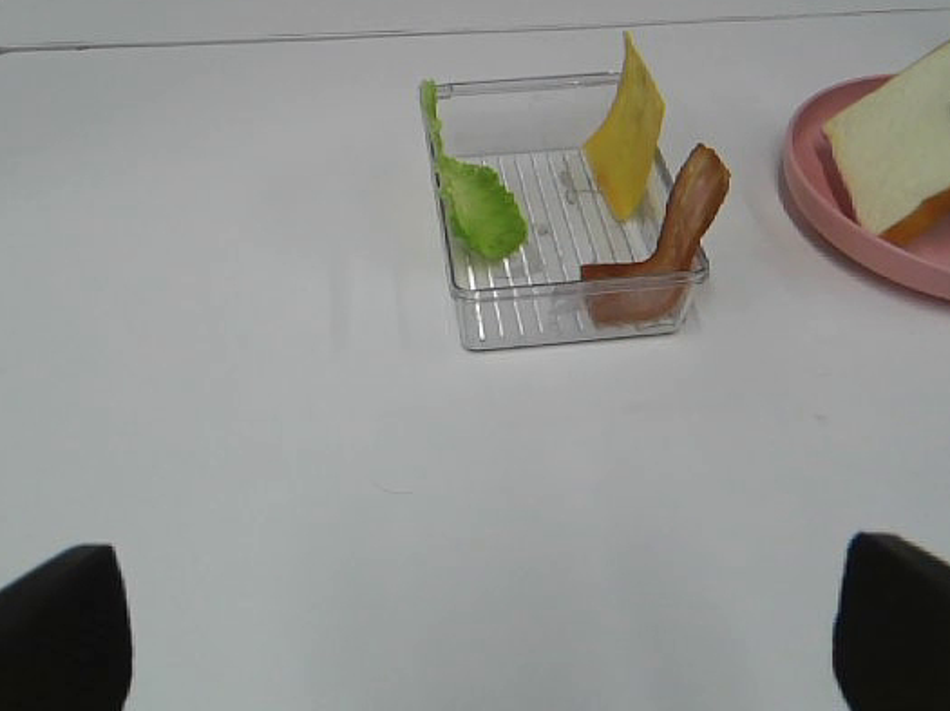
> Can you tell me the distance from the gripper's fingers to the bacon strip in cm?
around 37.8 cm
